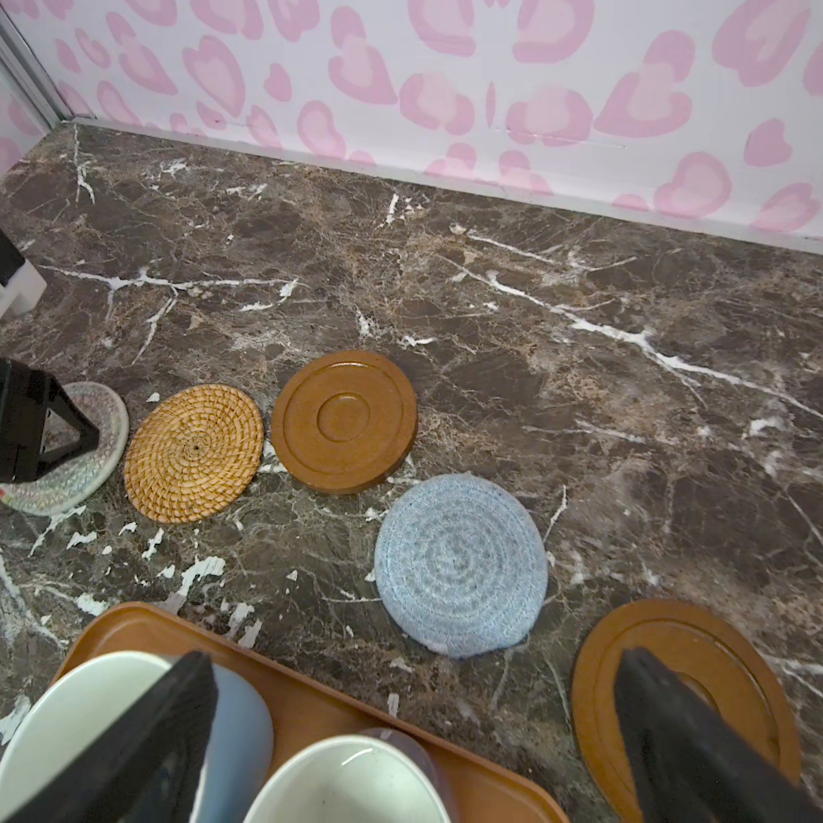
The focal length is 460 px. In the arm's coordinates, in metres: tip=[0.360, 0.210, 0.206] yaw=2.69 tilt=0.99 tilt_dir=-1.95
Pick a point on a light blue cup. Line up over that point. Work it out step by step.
Light blue cup: pixel (241, 738)
Going straight down, the gripper lands at: (447, 689)
Gap right in the image ≈ -0.087 m
Gap up in the image ≈ -0.017 m
Image right, in the arm's axes = (cos(yaw), sin(yaw)) = (cos(2.69), sin(2.69)) = (-0.900, 0.436)
Image up, in the arm's axes = (-sin(yaw), cos(yaw)) = (-0.436, -0.900)
Move = gap right · image right + gap up · image up = -0.087 · (-0.900, 0.436) + (-0.017) · (-0.436, -0.900) = (0.086, -0.023) m
New position = tip + move = (0.360, 0.210) + (0.086, -0.023) = (0.446, 0.187) m
Distance to move = √(0.086² + (-0.023)²) = 0.089 m
Lined up before moving (within 0.02 m)? 0.089 ≥ 0.02, so no
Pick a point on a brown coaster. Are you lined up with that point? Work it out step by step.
Brown coaster: pixel (684, 642)
Going straight down, the gripper lands at: (447, 689)
Gap right in the image ≈ 0.133 m
Gap up in the image ≈ 0.020 m
Image right, in the arm's axes = (cos(yaw), sin(yaw)) = (cos(2.69), sin(2.69)) = (-0.900, 0.436)
Image up, in the arm's axes = (-sin(yaw), cos(yaw)) = (-0.436, -0.900)
Move = gap right · image right + gap up · image up = 0.133 · (-0.900, 0.436) + 0.020 · (-0.436, -0.900) = (-0.128, 0.040) m
New position = tip + move = (0.360, 0.210) + (-0.128, 0.040) = (0.232, 0.250) m
Distance to move = √((-0.128)² + 0.040²) = 0.134 m
Lined up (within 0.02 m)? 0.134 ≥ 0.02, so no
